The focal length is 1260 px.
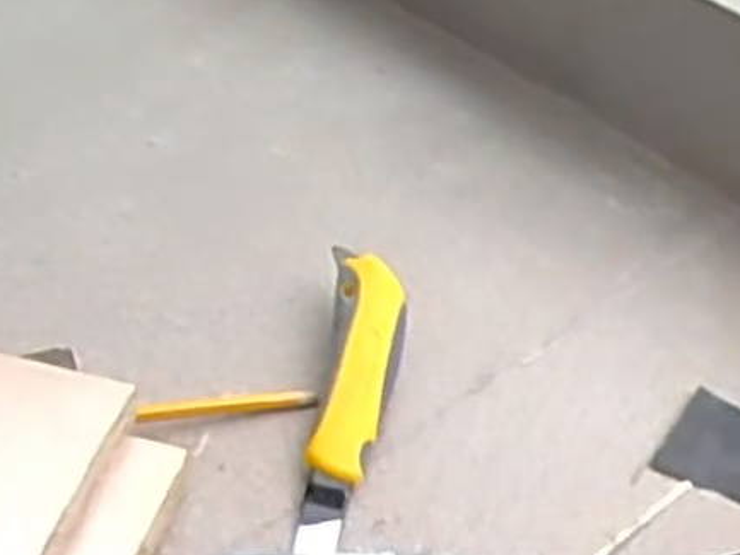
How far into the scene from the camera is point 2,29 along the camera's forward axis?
901 mm

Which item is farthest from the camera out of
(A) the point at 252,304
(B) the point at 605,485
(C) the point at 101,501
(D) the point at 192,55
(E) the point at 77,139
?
(D) the point at 192,55

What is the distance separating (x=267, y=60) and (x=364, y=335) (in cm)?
31.3

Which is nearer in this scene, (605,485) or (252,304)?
(605,485)

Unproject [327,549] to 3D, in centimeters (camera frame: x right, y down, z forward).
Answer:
(-1.9, 12.3, 56.7)

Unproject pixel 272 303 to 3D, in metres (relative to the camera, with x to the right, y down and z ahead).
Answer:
(-0.054, 0.014, 0.699)

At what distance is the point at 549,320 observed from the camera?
0.708 meters

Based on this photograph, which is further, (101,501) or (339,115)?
(339,115)

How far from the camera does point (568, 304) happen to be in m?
0.717

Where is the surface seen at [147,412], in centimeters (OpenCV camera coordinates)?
(-10.8, 6.6, 61.4)

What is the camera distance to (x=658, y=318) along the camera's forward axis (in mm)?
714

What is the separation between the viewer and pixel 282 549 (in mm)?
574

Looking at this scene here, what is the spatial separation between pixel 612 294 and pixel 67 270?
310 millimetres

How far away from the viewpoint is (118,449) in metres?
0.577

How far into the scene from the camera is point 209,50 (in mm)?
903

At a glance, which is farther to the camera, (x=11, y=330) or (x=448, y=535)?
(x=11, y=330)

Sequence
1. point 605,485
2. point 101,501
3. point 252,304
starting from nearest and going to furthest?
point 101,501 < point 605,485 < point 252,304

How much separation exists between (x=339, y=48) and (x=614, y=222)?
256mm

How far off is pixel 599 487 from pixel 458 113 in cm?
33.0

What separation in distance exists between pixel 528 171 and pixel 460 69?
0.125 meters

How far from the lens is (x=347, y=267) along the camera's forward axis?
0.683 metres

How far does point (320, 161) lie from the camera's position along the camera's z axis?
797mm

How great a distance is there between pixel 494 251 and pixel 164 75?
279mm
